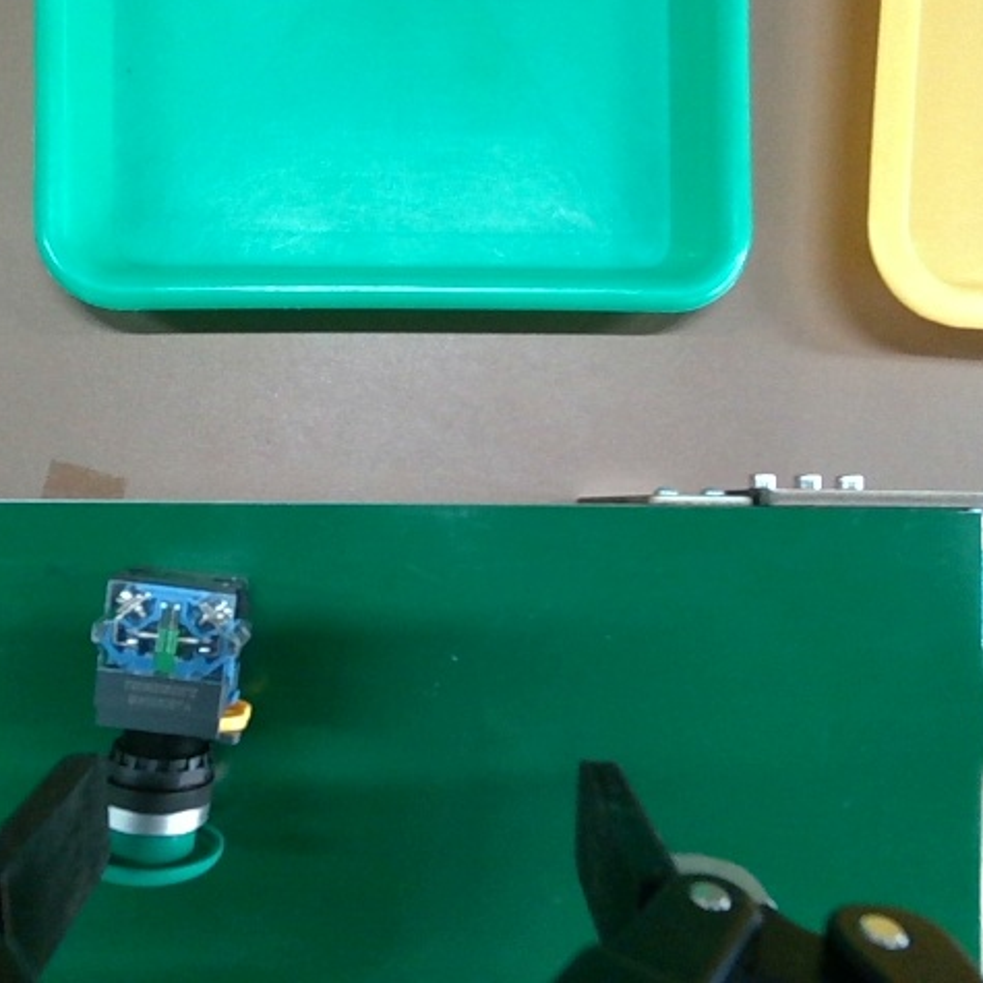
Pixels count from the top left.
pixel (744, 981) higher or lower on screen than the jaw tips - Lower.
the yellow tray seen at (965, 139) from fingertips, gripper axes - Right by 23 cm, up by 18 cm, forward by 17 cm.
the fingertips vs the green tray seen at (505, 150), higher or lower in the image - Lower.
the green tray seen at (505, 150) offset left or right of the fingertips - Right by 5 cm.
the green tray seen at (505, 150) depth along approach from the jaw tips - 16 cm.
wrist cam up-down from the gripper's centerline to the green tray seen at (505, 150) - Up by 17 cm.
